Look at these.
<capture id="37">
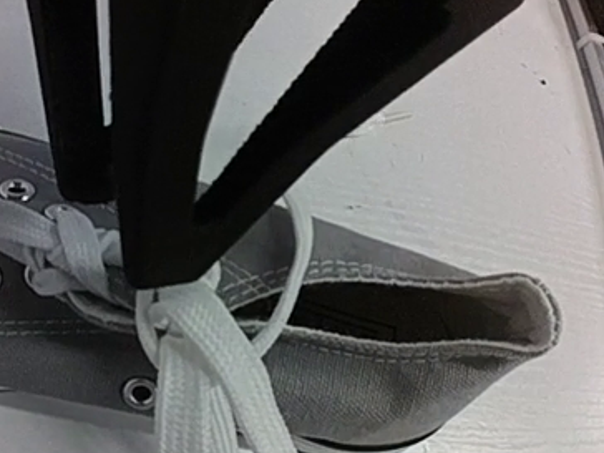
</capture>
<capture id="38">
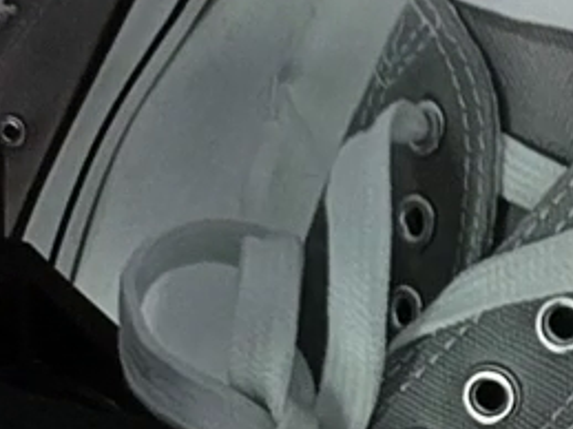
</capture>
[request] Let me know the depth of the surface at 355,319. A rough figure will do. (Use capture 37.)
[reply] 138 mm
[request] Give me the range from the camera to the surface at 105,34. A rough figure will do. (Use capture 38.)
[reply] 211 mm
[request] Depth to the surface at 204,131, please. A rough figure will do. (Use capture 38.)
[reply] 222 mm
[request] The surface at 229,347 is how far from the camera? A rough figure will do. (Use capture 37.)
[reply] 101 mm
